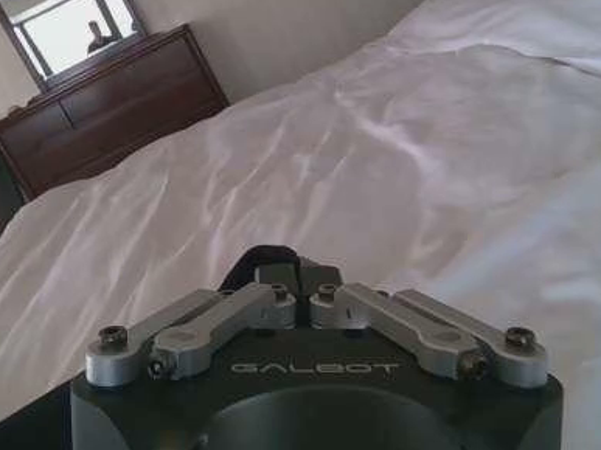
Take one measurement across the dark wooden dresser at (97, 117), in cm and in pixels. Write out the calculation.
Physical size ≈ 111.8 cm
Edge pixels: (8, 165), (205, 62)
Size in pixels = √((205 - 8)² + (165 - 62)²) = 222 px
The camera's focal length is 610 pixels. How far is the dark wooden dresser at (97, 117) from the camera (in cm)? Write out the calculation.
Distance = focal length · physical size / size in pixels = 610 · 111.8 / 222 = 307.2 cm
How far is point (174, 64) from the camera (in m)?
3.028
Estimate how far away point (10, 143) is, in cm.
303.0
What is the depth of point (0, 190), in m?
3.209
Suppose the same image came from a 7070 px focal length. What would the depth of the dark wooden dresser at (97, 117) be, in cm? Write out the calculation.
Distance = focal length · physical size / size in pixels = 7070 · 111.8 / 222 = 3560.5 cm
